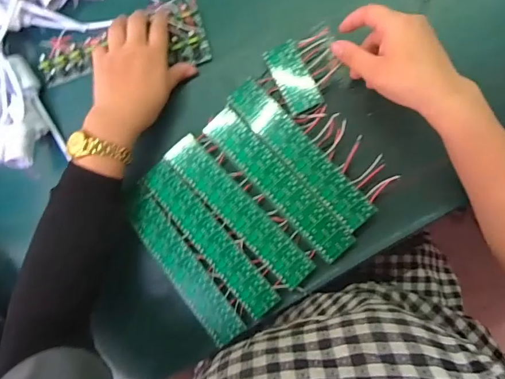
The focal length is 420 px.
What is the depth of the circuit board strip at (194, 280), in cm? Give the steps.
Edges: (134, 200), (232, 338)
Real size ≈ 18.7 cm
Size in pixels = √((232 - 134)² + (338 - 200)²) = 169 px
Distance = focal length × real size / size in pixels = 420 × 18.7 / 169 = 46.5 cm
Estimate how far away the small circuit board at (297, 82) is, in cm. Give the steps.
Edges: (276, 47), (309, 109)
Real size ≈ 7.9 cm
Size in pixels = √((309 - 276)² + (109 - 47)²) = 70 px
Distance = focal length × real size / size in pixels = 420 × 7.9 / 70 = 47.4 cm
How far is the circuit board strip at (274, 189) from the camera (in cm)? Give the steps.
Edges: (215, 117), (343, 252)
Real size ≈ 20.3 cm
Size in pixels = √((343 - 215)² + (252 - 117)²) = 186 px
Distance = focal length × real size / size in pixels = 420 × 20.3 / 186 = 45.8 cm
